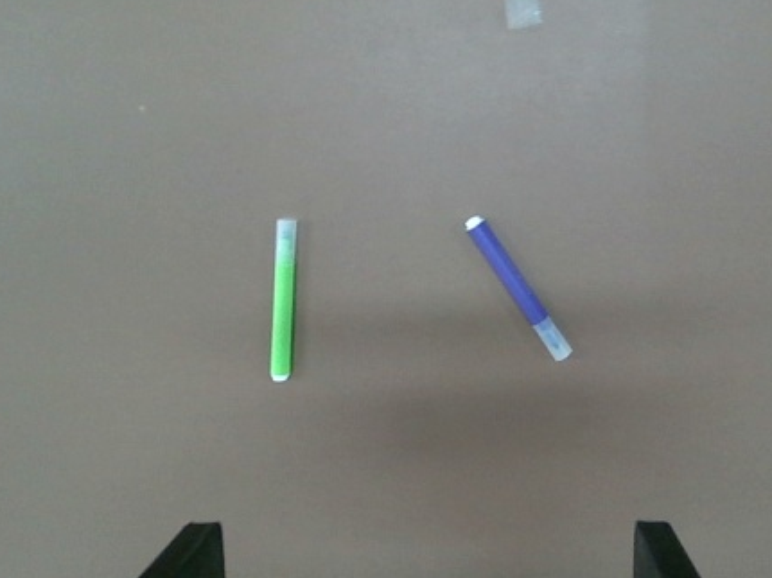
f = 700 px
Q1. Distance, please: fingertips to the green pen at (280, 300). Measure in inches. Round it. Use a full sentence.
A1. The straight-line distance between the gripper tips and the green pen at (280, 300) is 17 inches.

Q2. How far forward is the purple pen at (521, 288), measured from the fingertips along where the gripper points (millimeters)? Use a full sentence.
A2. Projected onto the approach axis, the distance from the fingertips to the purple pen at (521, 288) comes to 382 millimeters.

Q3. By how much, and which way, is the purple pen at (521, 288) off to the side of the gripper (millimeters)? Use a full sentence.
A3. To line the gripper up with the purple pen at (521, 288), it needs to move 46 millimeters to the right.

